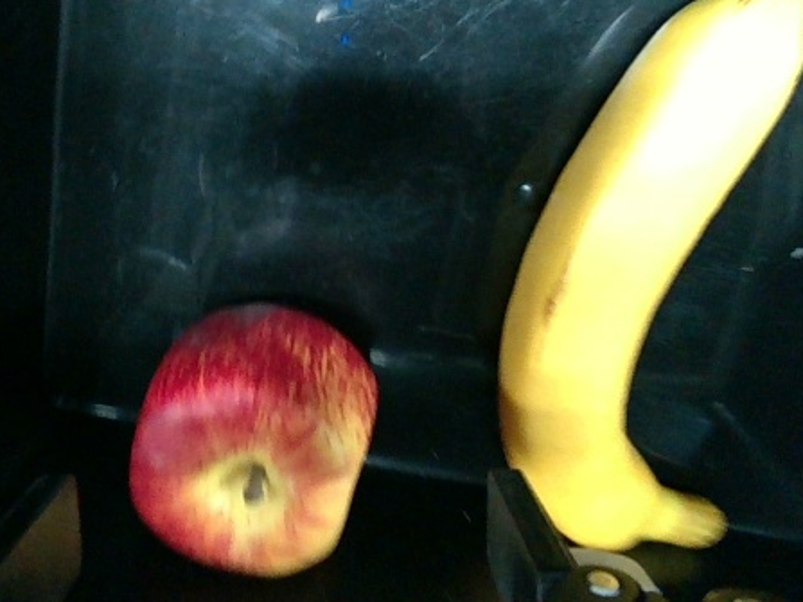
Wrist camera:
How much jaw opening does the apple require in centimetres?

About 6.1 centimeters

Range to the apple in centimetres?

About 17.9 centimeters

